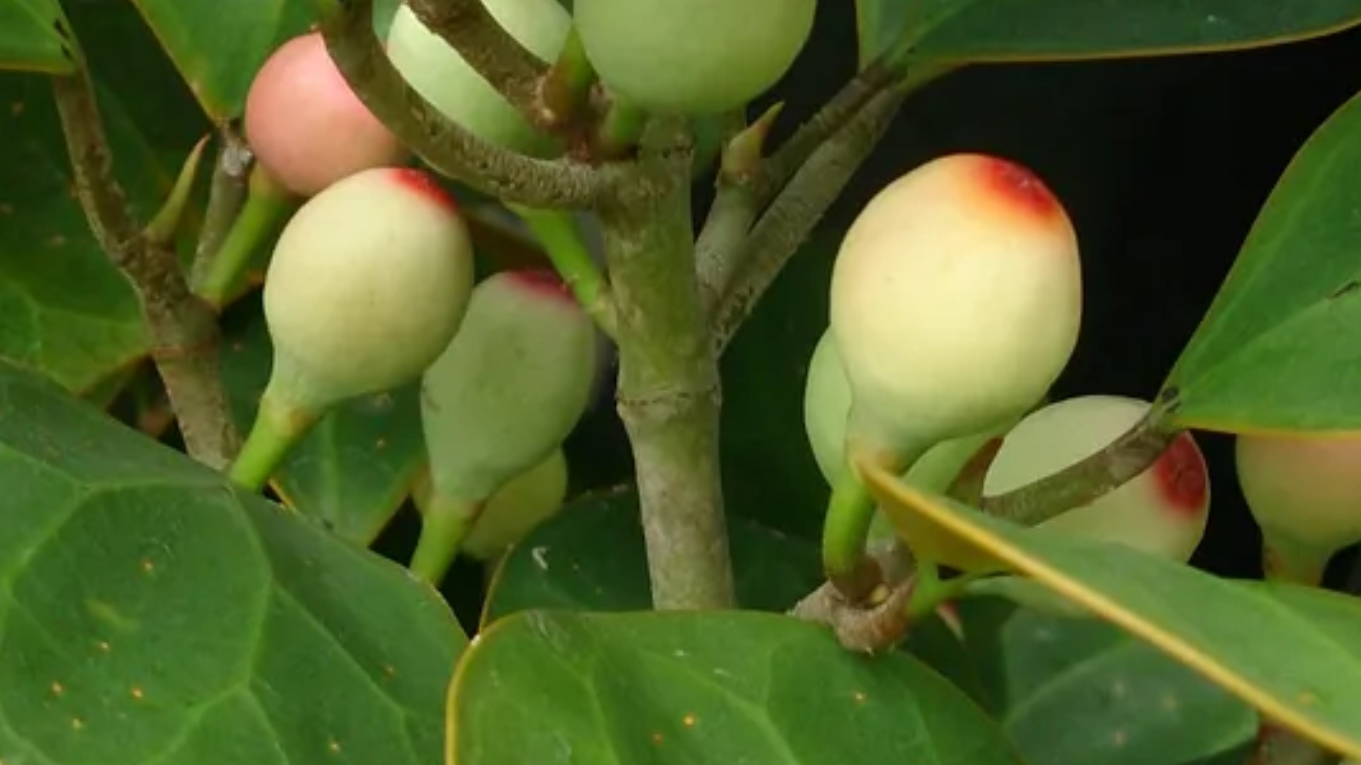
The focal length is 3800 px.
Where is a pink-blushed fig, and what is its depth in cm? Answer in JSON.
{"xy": [954, 304], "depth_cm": 18.6}
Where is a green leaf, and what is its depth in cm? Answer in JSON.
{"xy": [1265, 638], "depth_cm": 16.9}
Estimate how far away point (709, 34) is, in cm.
18.6
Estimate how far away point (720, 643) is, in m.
0.201
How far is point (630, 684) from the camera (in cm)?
19.5
